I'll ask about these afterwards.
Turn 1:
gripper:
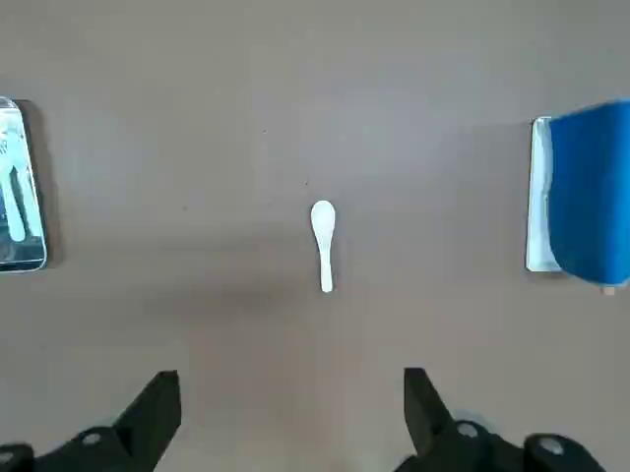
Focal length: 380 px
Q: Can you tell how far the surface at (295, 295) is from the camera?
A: I'd estimate 619 mm.
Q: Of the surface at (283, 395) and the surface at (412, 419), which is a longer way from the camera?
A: The surface at (283, 395) is further away.
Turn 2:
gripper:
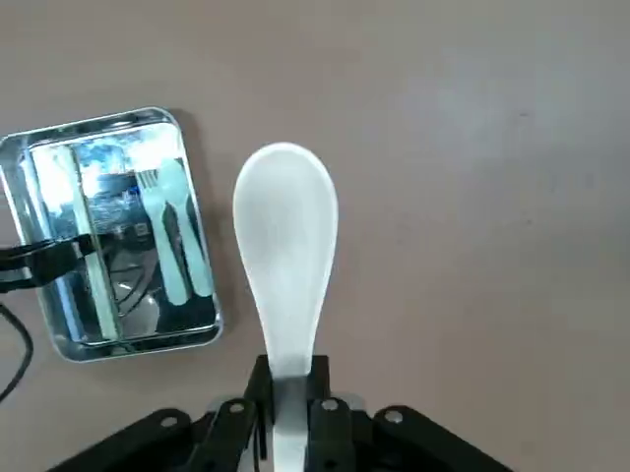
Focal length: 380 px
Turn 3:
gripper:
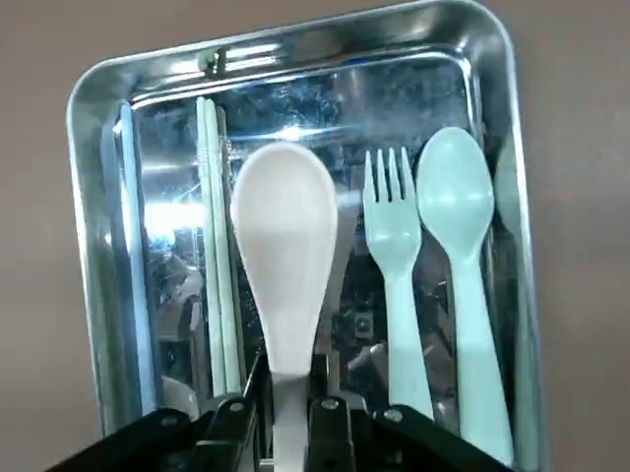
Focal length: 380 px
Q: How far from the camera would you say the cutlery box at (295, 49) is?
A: Around 175 mm.
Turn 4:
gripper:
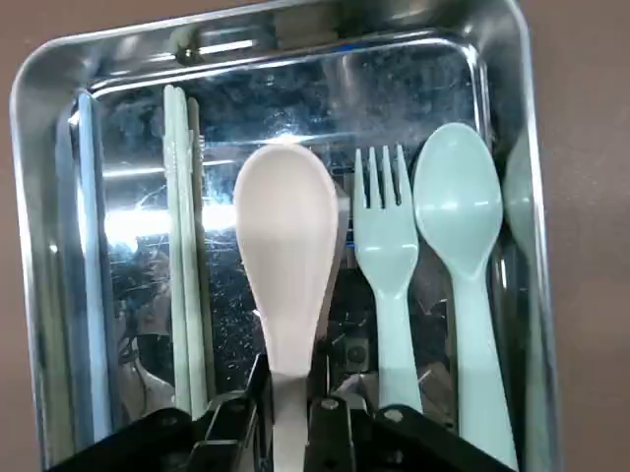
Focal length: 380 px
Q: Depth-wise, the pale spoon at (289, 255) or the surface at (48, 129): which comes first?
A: The pale spoon at (289, 255) is closest.
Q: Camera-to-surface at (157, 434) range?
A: I'd say 98 mm.
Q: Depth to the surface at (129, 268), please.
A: I'd estimate 174 mm.
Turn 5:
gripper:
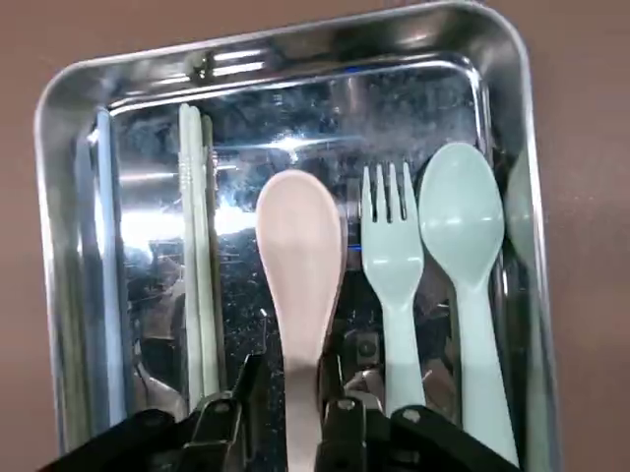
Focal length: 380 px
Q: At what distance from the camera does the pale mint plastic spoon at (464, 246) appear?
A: I'd say 151 mm.
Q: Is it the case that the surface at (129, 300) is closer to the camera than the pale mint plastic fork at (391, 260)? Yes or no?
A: no
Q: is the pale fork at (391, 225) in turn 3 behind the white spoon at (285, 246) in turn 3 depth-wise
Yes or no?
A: yes
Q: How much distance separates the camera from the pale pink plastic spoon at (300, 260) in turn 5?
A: 148 mm, roughly.
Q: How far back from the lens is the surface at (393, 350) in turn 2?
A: Its depth is about 444 mm.
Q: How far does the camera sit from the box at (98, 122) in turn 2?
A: Around 398 mm.
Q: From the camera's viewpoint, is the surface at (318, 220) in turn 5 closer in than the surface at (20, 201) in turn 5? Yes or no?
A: yes
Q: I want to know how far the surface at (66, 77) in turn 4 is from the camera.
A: 166 mm or so.
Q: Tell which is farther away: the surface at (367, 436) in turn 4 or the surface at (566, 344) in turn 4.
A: The more distant is the surface at (566, 344) in turn 4.
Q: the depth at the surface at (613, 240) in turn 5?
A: About 152 mm from the camera.
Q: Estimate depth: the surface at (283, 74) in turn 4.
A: I'd estimate 163 mm.
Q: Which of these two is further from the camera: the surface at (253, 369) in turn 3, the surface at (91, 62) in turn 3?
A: The surface at (91, 62) in turn 3 is the farther one.
